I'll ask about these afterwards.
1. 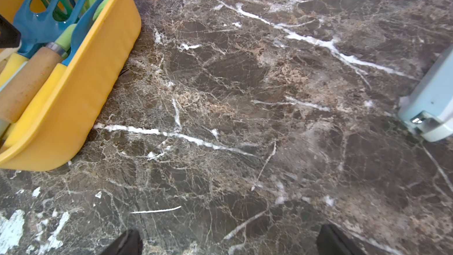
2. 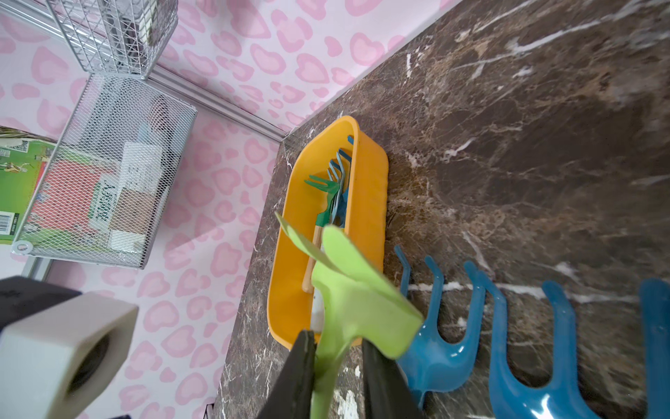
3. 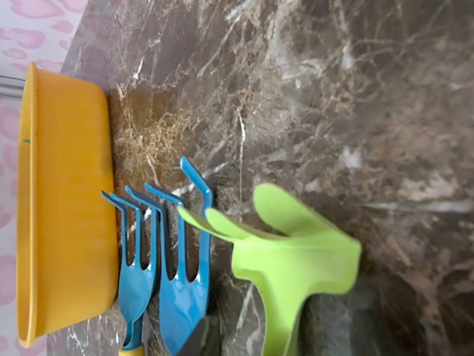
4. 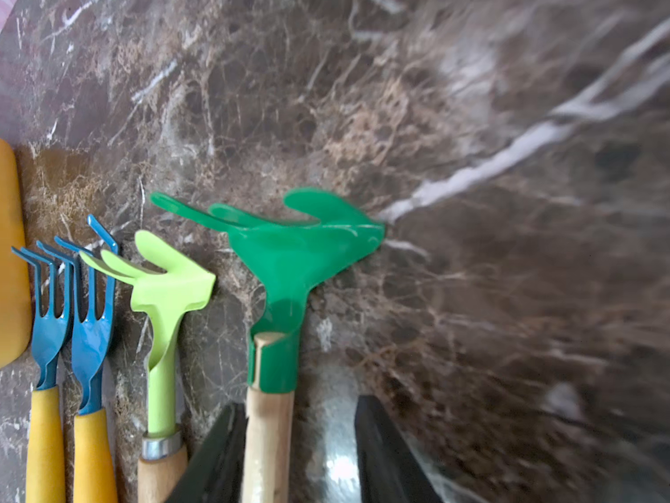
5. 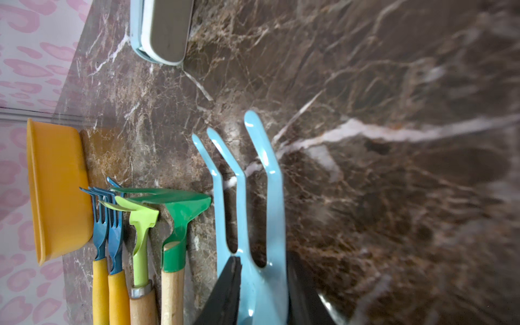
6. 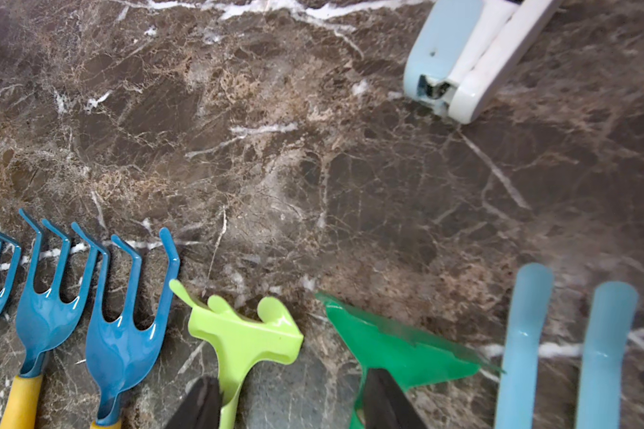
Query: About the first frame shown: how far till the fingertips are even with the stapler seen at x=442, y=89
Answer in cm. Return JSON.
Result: {"answer_cm": 11.1}
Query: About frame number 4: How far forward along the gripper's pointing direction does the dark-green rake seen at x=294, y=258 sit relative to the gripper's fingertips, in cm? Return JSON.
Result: {"answer_cm": 3.8}
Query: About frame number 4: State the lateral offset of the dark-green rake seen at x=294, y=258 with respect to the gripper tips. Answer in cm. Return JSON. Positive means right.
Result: {"right_cm": -0.4}
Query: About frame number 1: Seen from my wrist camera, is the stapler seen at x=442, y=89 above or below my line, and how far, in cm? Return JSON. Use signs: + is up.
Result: {"up_cm": 4.0}
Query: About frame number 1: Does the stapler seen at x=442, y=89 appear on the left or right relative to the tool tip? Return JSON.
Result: {"answer": "right"}
